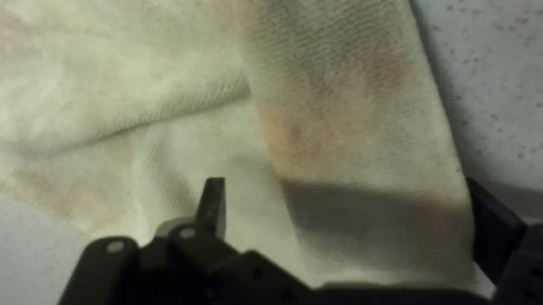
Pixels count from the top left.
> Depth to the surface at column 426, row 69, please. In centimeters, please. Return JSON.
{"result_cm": 13.6}
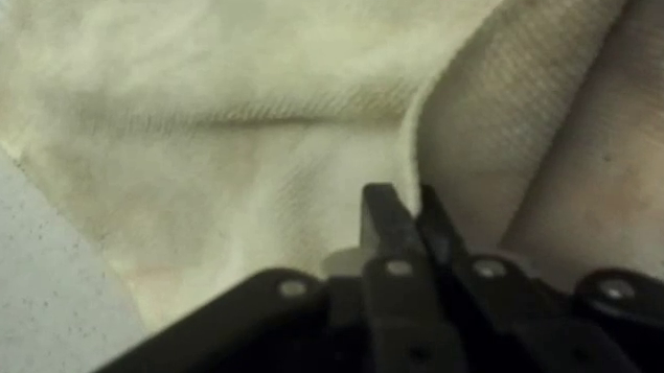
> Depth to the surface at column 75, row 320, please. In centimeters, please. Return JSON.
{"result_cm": 30.9}
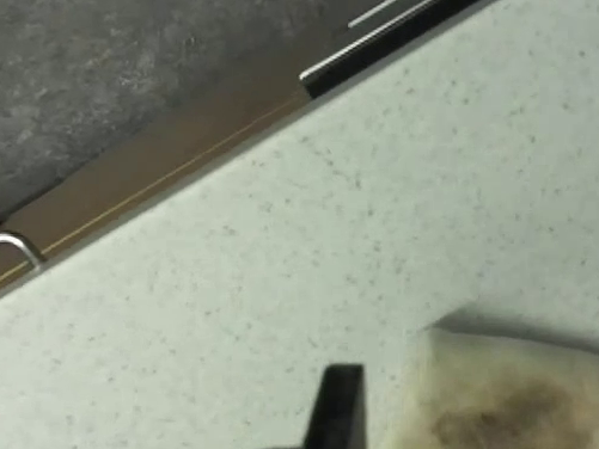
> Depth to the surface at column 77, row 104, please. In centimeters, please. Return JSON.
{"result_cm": 126.5}
